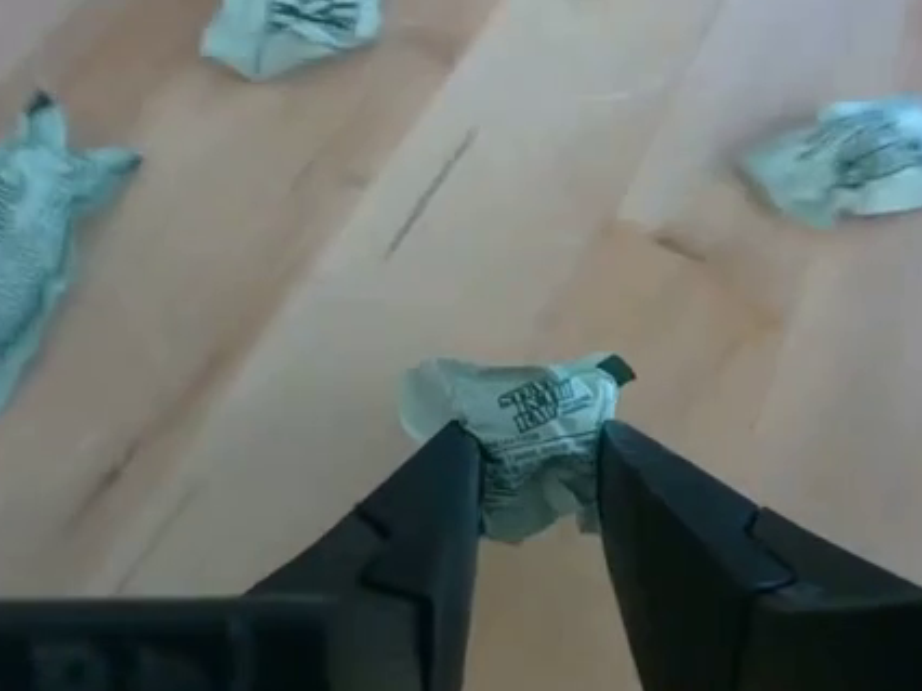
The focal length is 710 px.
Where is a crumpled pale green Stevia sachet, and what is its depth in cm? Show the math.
Position in the image: (522, 440)
Opposite edges: (514, 367), (519, 540)
Apparent span = √((519 − 514)² + (540 − 367)²) = 173 px
Real span ≈ 2.5 cm
Depth = focal length × real span ÷ apparent span = 710 × 2.5 ÷ 173 = 10.3 cm
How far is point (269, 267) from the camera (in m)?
0.133
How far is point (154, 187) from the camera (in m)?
0.134
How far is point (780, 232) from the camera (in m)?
0.153
